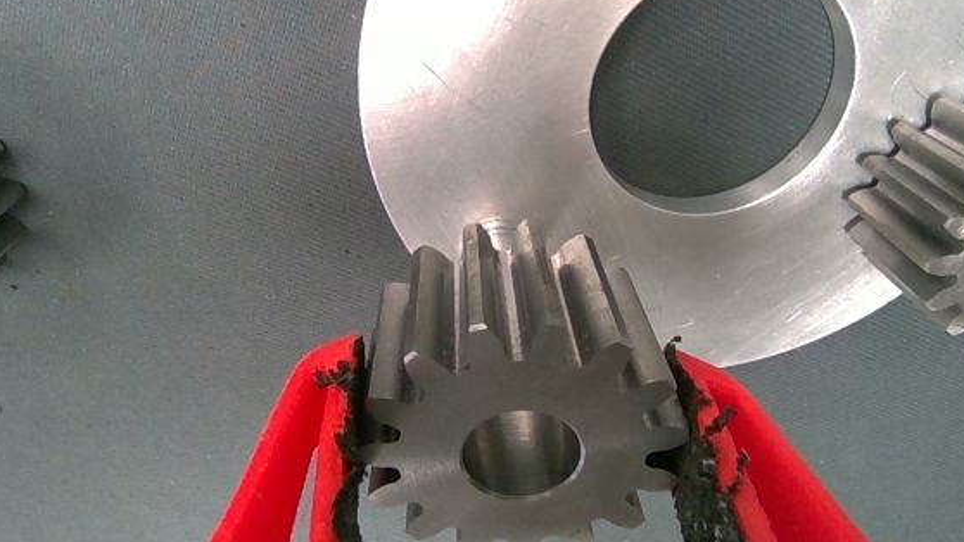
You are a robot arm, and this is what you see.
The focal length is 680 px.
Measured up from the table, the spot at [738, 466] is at 0.081 m.
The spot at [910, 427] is 0.000 m above the table.
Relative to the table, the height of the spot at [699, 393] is 0.071 m.
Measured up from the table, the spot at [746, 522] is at 0.086 m.
